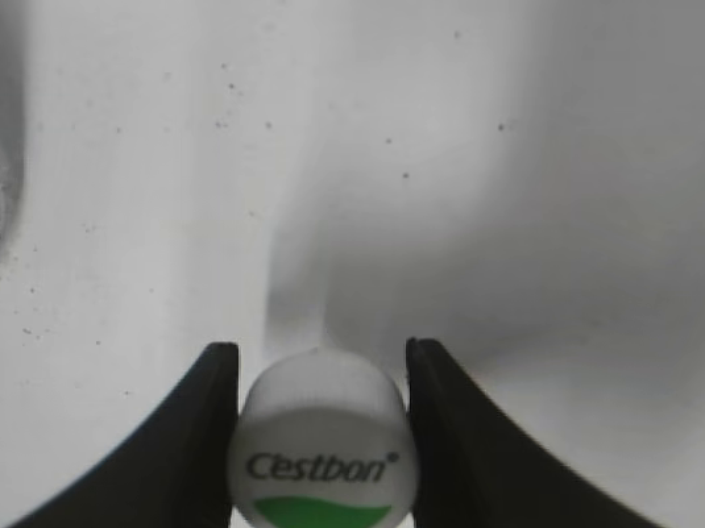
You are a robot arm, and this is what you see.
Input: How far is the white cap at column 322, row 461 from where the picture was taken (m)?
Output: The white cap at column 322, row 461 appears at a camera distance of 0.099 m.
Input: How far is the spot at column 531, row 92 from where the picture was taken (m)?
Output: The spot at column 531, row 92 appears at a camera distance of 0.114 m.
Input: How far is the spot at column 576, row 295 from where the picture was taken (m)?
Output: The spot at column 576, row 295 appears at a camera distance of 0.121 m.
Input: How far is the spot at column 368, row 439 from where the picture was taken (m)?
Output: The spot at column 368, row 439 appears at a camera distance of 0.098 m.
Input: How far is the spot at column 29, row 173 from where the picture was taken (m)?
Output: The spot at column 29, row 173 appears at a camera distance of 0.148 m.
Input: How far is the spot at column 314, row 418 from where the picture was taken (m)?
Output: The spot at column 314, row 418 appears at a camera distance of 0.097 m.
